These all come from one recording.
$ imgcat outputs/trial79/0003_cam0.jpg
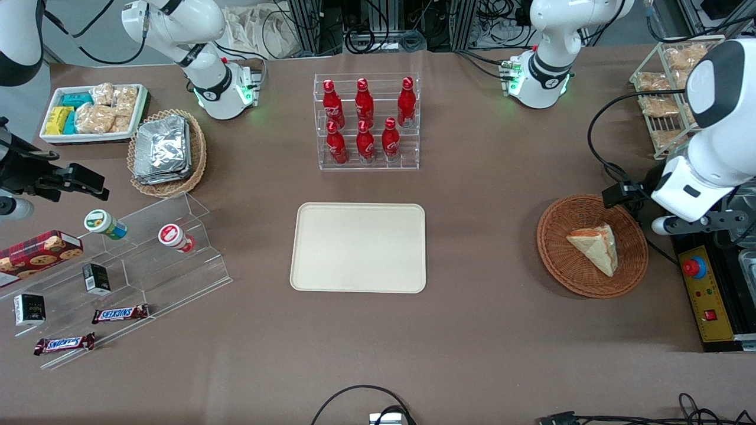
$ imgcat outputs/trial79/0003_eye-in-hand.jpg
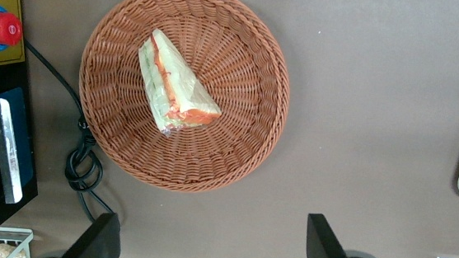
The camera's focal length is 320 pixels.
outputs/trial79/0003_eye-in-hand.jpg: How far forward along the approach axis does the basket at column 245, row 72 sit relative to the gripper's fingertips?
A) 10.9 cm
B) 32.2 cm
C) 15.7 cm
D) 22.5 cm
B
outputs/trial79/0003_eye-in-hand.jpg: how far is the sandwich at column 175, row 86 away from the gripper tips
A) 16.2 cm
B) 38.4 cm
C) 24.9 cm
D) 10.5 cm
C
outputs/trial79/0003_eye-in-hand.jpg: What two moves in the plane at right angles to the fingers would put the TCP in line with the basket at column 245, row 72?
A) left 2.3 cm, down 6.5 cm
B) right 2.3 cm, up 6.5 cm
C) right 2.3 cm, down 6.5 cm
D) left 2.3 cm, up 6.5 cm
B
